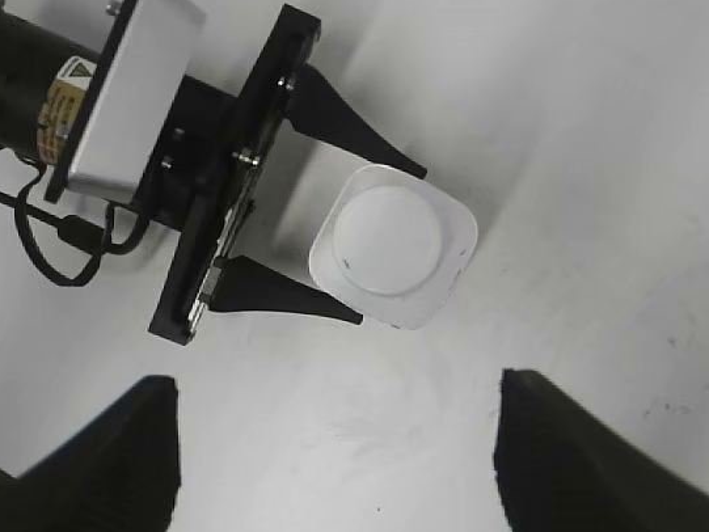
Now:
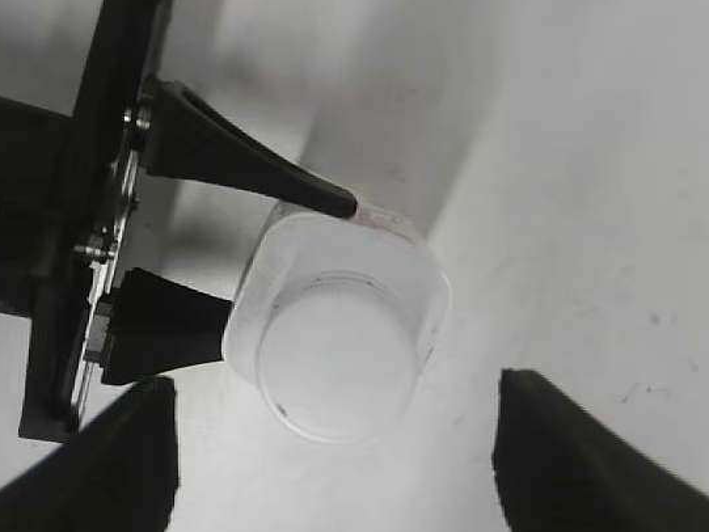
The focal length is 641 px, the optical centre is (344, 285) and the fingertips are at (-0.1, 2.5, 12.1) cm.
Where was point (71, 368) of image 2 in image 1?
[195, 286]
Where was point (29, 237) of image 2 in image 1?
[199, 155]
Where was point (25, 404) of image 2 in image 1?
[158, 307]
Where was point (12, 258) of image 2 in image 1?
[184, 173]
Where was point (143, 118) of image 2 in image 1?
[291, 83]
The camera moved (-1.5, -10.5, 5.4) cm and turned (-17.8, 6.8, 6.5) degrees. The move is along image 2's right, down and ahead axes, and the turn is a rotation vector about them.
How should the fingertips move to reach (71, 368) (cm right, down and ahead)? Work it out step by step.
Same point in image 1: (195, 286)
Lens distortion: small
Corrected for the turn = (195, 286) rotated by (17.8, -6.8, -6.5) degrees = (92, 100)
Parallax in y = 100 - 368 = -268 px
Pixels from centre = 100 - 285 = -185 px
Depth = (focal length · move down - pixels from centre · move ahead) / parallax = (641 · (-10.5) - (-185) · 5.4) / (-268) = (-6730.5 - (-999)) / (-268) = -5731.5 / (-268) = 21.4 cm
Right of the camera = (x - centre x) · depth / focal length = (71 - 344) · 21.4 / 641 = -9.1 cm
Down from the camera = (y - centre y) · depth / focal length = (368 - 285) · 21.4 / 641 = 2.8 cm
Offset = (right, down, depth) - fingertips = (-9.1, 2.8, 21.4) - (-0.1, 2.5, 12.1) = (-9.0, 0.3, 9.3) cm
Between the fingers? no
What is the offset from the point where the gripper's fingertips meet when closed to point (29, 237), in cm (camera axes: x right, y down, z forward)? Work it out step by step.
Same point in image 1: (199, 155)
Lens distortion: small
Corrected for the turn = (199, 155) rotated by (17.8, -6.8, -6.5) degrees = (64, -58)
Parallax in y = -58 - 237 = -295 px
Pixels from centre = -58 - 285 = -343 px
Depth = (focal length · move down - pixels from centre · move ahead) / parallax = (641 · (-10.5) - (-343) · 5.4) / (-295) = (-6730.5 - (-1852.2)) / (-295) = -4878.3 / (-295) = 16.5 cm
Right of the camera = (x - centre x) · depth / focal length = (29 - 344) · 16.5 / 641 = -8.1 cm
Down from the camera = (y - centre y) · depth / focal length = (237 - 285) · 16.5 / 641 = -1.2 cm
Offset = (right, down, depth) - fingertips = (-8.1, -1.2, 16.5) - (-0.1, 2.5, 12.1) = (-8.0, -3.7, 4.4) cm
Between the fingers? no
